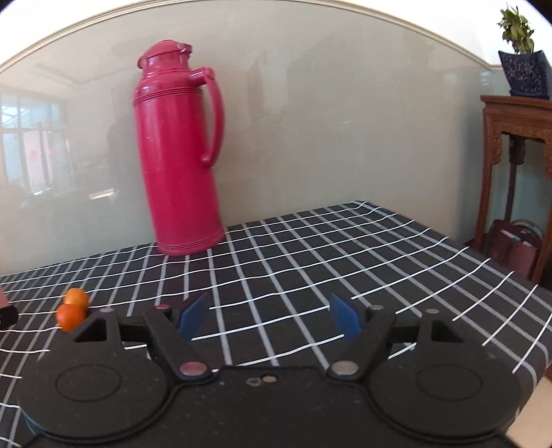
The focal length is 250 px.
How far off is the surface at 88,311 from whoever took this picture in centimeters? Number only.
27.0
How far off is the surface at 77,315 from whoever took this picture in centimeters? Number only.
22.6
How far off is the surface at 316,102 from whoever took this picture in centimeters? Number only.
51.3
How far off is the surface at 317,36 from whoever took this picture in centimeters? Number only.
45.9
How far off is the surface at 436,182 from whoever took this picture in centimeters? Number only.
68.4
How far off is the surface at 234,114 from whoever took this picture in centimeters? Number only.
47.8
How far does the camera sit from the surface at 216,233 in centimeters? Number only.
44.2
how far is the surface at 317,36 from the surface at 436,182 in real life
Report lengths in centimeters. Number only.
56.1
